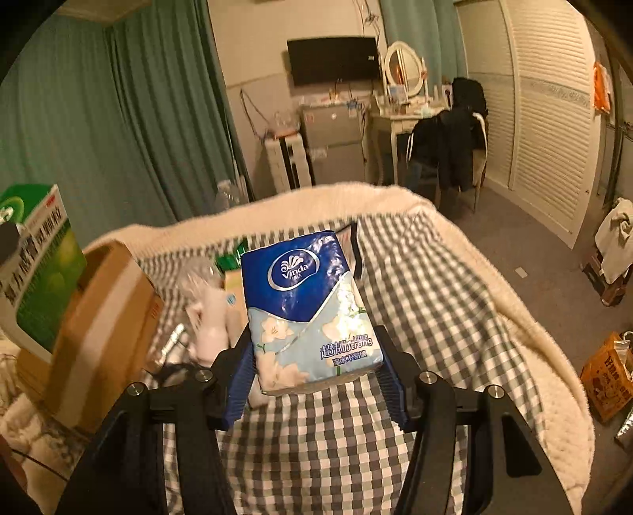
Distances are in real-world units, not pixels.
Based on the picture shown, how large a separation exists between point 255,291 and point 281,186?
1.718m

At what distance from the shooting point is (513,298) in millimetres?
263

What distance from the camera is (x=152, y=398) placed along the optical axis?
0.061 m

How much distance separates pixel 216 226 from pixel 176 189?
1868mm

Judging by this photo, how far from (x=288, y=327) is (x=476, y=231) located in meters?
1.747

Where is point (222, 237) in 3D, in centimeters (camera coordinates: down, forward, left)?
(-5.9, 49.9, 20.1)

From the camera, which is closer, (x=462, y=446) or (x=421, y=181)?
(x=462, y=446)

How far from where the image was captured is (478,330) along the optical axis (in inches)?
8.43

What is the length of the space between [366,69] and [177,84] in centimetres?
160.1

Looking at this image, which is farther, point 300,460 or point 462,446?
point 300,460

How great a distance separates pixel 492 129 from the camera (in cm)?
155.4

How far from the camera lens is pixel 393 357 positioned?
0.087 m

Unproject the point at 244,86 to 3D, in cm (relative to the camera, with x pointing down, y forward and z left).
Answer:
(-144.4, 152.2, 58.0)

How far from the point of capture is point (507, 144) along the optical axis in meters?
1.447

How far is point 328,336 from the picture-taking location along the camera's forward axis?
9.4 cm

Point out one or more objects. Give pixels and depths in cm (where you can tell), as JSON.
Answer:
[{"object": "blue Vinda tissue pack", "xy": [308, 309], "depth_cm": 10.0}, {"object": "small green packet", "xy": [233, 257], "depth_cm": 40.7}, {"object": "cardboard box", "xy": [107, 317]}, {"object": "brown carton", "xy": [605, 376]}, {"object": "checked cloth", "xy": [415, 317], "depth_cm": 26.4}, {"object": "clear plastic bottle", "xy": [201, 277]}]

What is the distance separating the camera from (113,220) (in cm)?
124.3
